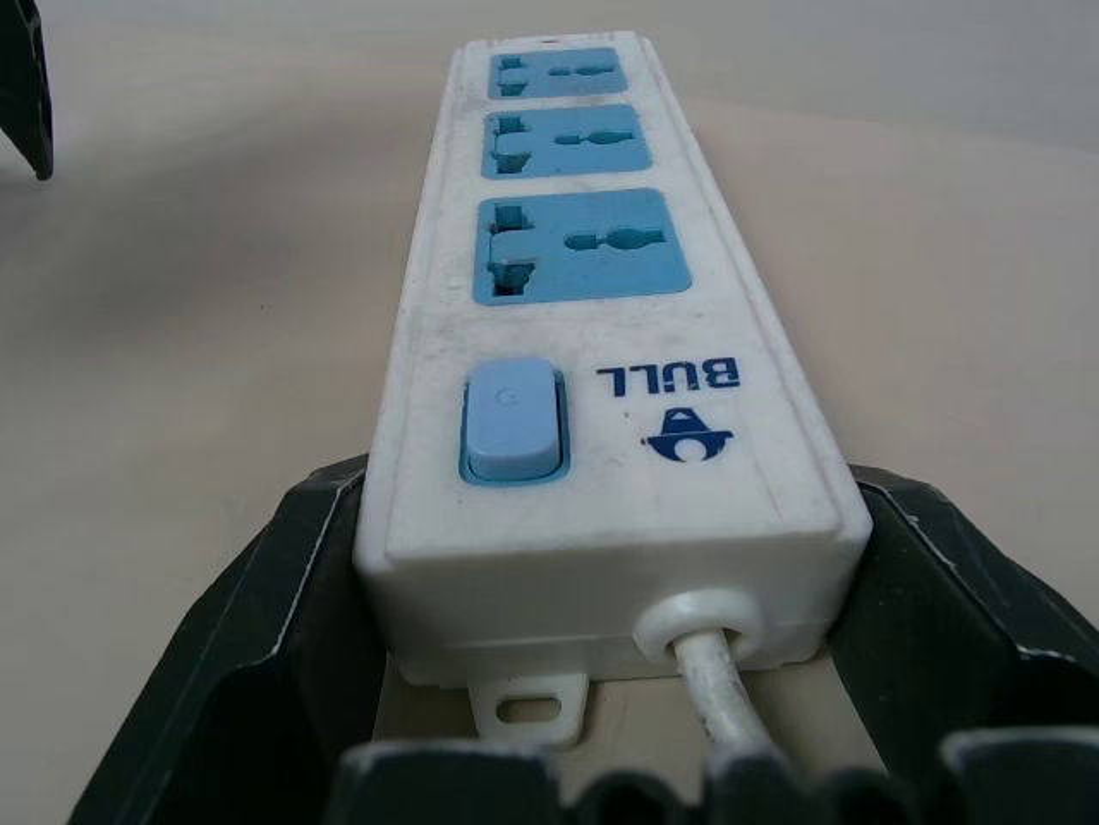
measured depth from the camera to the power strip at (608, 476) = 7.4 centimeters
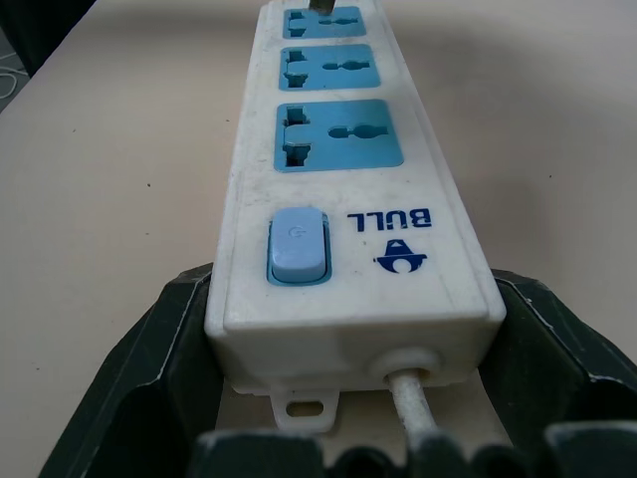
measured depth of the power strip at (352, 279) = 7.3 centimeters
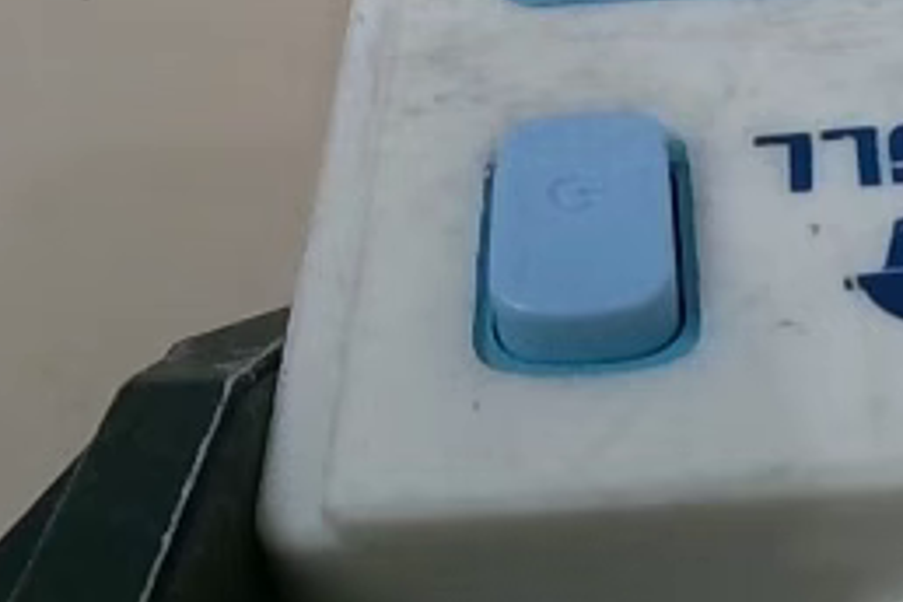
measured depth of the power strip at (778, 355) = 7.5 centimeters
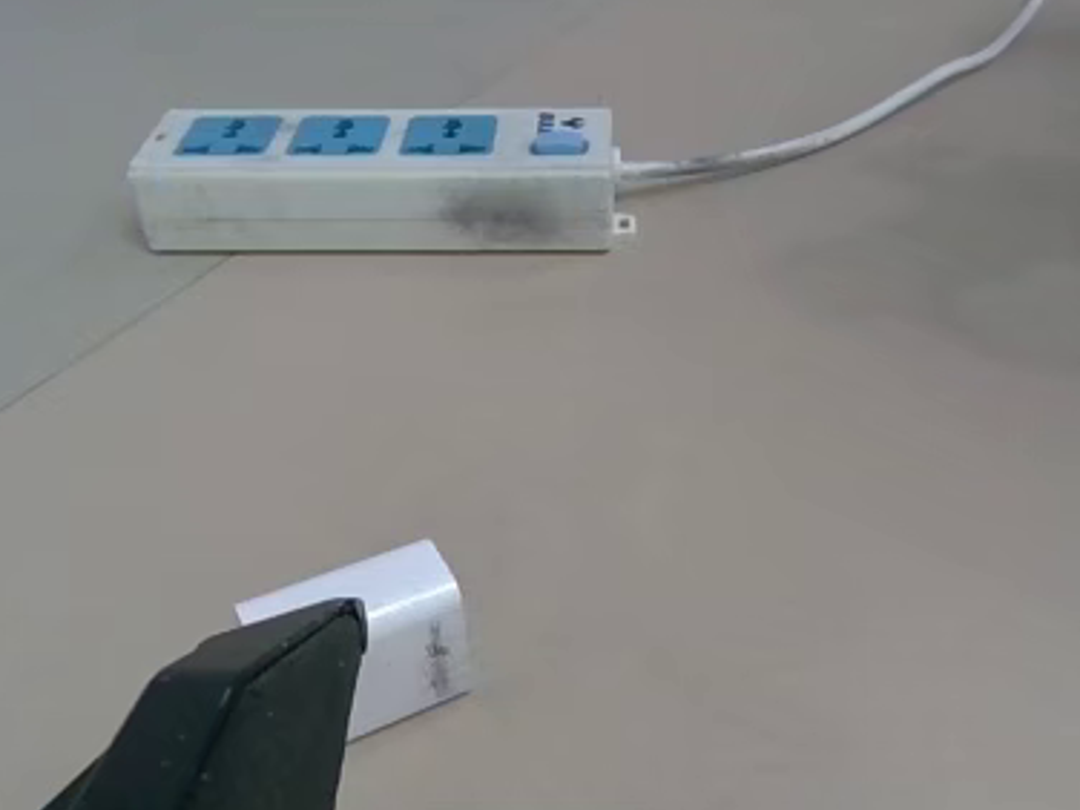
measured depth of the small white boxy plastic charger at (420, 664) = 23.7 centimeters
